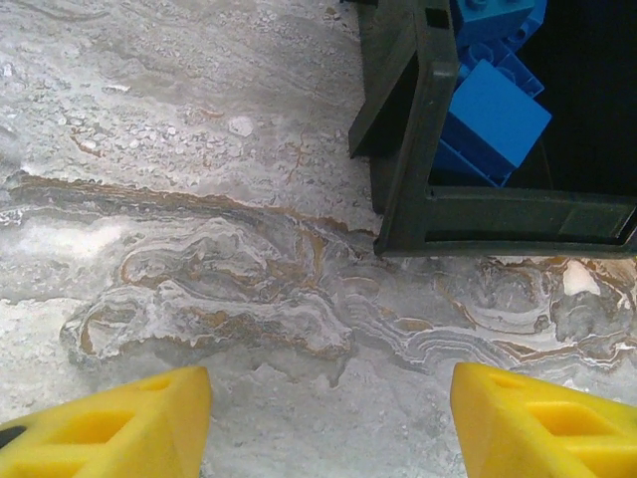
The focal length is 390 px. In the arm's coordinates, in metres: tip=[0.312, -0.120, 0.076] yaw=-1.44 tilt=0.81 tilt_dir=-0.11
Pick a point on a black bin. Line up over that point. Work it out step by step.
Black bin: at (567, 203)
Where the gripper would land: (289, 381)
Error right in the image ≈ 0.097 m
Error up in the image ≈ 0.064 m
Image right, in the arm's axes = (cos(yaw), sin(yaw)) = (cos(-1.44), sin(-1.44)) = (0.130, -0.991)
Image up, in the arm's axes = (-sin(yaw), cos(yaw)) = (0.991, 0.130)
Move = error right × image right + error up × image up = 0.097 × (0.130, -0.991) + 0.064 × (0.991, 0.130) = (0.076, -0.088) m
Goal = tip + move = (0.312, -0.120) + (0.076, -0.088) = (0.388, -0.208) m
Length of the move = √(0.076² + (-0.088)²) = 0.116 m
Lined up before moving (within 0.02 m)? 0.116 ≥ 0.02, so no
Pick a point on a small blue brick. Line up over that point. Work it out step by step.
Small blue brick: at (494, 124)
Where the gripper would land: (289, 381)
Error right in the image ≈ 0.072 m
Error up in the image ≈ 0.097 m
Image right, in the arm's axes = (cos(yaw), sin(yaw)) = (cos(-1.44), sin(-1.44)) = (0.130, -0.991)
Image up, in the arm's axes = (-sin(yaw), cos(yaw)) = (0.991, 0.130)
Move = error right × image right + error up × image up = 0.072 × (0.130, -0.991) + 0.097 × (0.991, 0.130) = (0.105, -0.059) m
Goal = tip + move = (0.312, -0.120) + (0.105, -0.059) = (0.417, -0.179) m
Length of the move = √(0.105² + (-0.059)²) = 0.120 m
Lined up before moving (within 0.02 m)? 0.120 ≥ 0.02, so no
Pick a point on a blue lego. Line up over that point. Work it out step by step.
Blue lego: at (481, 20)
Where the gripper would land: (289, 381)
Error right in the image ≈ 0.071 m
Error up in the image ≈ 0.146 m
Image right, in the arm's axes = (cos(yaw), sin(yaw)) = (cos(-1.44), sin(-1.44)) = (0.130, -0.991)
Image up, in the arm's axes = (-sin(yaw), cos(yaw)) = (0.991, 0.130)
Move = error right × image right + error up × image up = 0.071 × (0.130, -0.991) + 0.146 × (0.991, 0.130) = (0.154, -0.051) m
Goal = tip + move = (0.312, -0.120) + (0.154, -0.051) = (0.466, -0.171) m
Length of the move = √(0.154² + (-0.051)²) = 0.162 m
Lined up before moving (within 0.02 m)? 0.162 ≥ 0.02, so no
